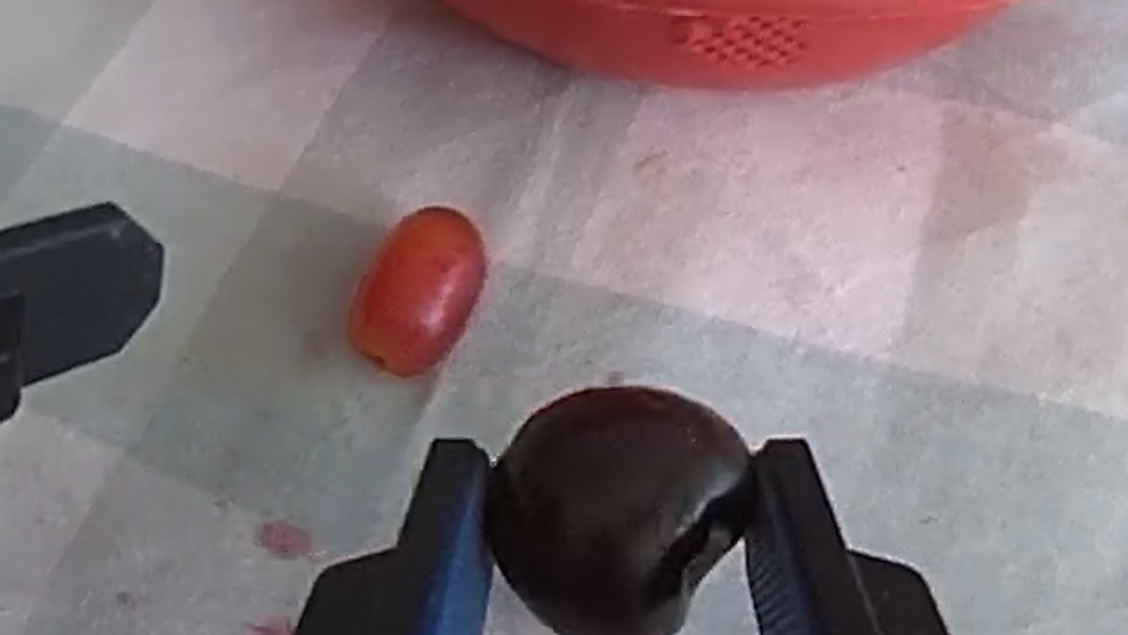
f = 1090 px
Does reaching the dark purple plum with the camera take a longer move than reaching the small red oblong tomato at (415, 290)?
no
If this image were mirrored left-to-right, would the small red oblong tomato at (415, 290) then be to the left or right of the dark purple plum?
right
In a mirror-image copy of this picture, where would the small red oblong tomato at (415, 290) be relative to the dark purple plum: left or right?
right
Treating the picture as a map oriented with south at the top, which is further south: the small red oblong tomato at (415, 290) or the dark purple plum?
the small red oblong tomato
If the dark purple plum were perfectly sharp in this shot, would any blur on the small red oblong tomato at (415, 290) come from it being behind the focus or in front of the focus?
behind the focus
